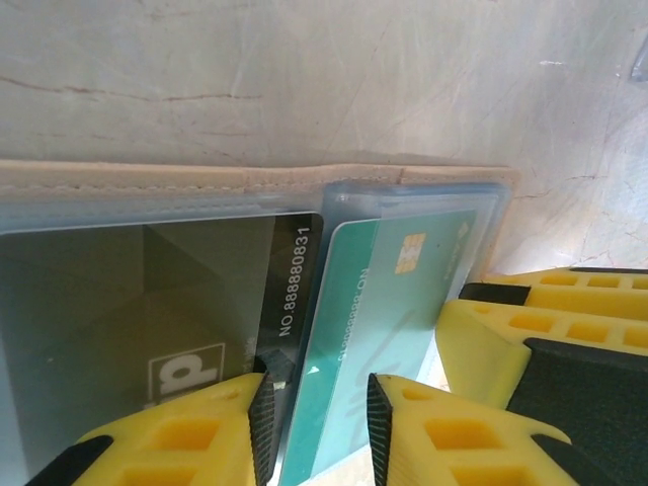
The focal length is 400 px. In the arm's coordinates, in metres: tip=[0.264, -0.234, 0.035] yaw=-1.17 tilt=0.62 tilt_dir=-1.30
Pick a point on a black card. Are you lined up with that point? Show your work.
Black card: pixel (292, 289)
Spot straight below the gripper: (304, 375)
Gap right in the picture ≈ -0.002 m
Gap up in the picture ≈ 0.027 m
Picture right, in the arm's axes = (cos(yaw), sin(yaw)) = (cos(-1.17), sin(-1.17)) = (0.390, -0.921)
Picture up, in the arm's axes = (-sin(yaw), cos(yaw)) = (0.921, 0.390)
Move = gap right · picture right + gap up · picture up = -0.002 · (0.390, -0.921) + 0.027 · (0.921, 0.390) = (0.024, 0.012) m
New position = tip + move = (0.264, -0.234) + (0.024, 0.012) = (0.288, -0.222) m
Distance to move = √(0.024² + 0.012²) = 0.027 m
Lined up (within 0.02 m)? 0.027 ≥ 0.02, so no
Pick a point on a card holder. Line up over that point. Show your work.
Card holder: pixel (153, 182)
Spot straight below the gripper: (304, 375)
Gap right in the picture ≈ -0.022 m
Gap up in the picture ≈ 0.053 m
Picture right, in the arm's axes = (cos(yaw), sin(yaw)) = (cos(-1.17), sin(-1.17)) = (0.390, -0.921)
Picture up, in the arm's axes = (-sin(yaw), cos(yaw)) = (0.921, 0.390)
Move = gap right · picture right + gap up · picture up = -0.022 · (0.390, -0.921) + 0.053 · (0.921, 0.390) = (0.040, 0.041) m
New position = tip + move = (0.264, -0.234) + (0.040, 0.041) = (0.304, -0.193) m
Distance to move = √(0.040² + 0.041²) = 0.057 m
Lined up before the move (within 0.02 m)? 0.057 ≥ 0.02, so no
